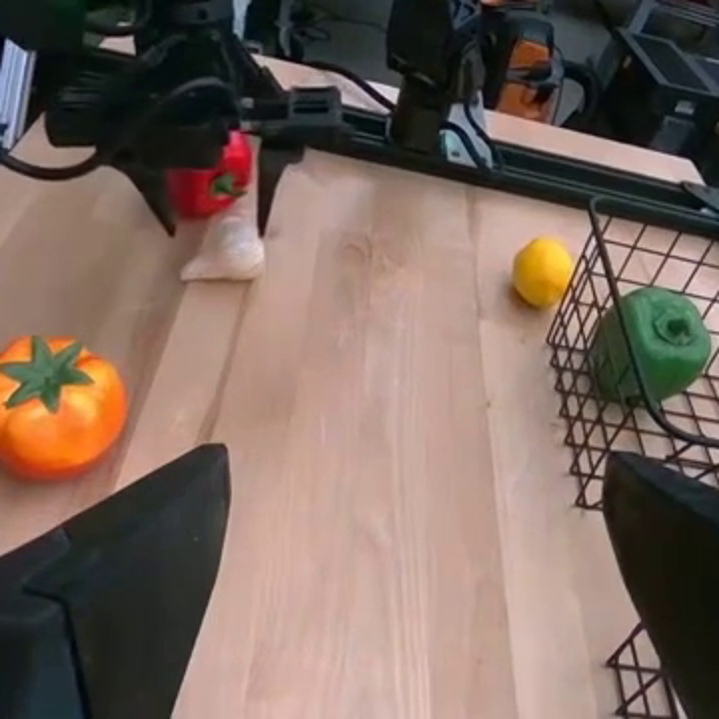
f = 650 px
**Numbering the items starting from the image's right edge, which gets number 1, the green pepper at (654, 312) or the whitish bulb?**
the green pepper

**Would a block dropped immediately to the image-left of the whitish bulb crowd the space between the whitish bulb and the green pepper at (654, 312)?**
no

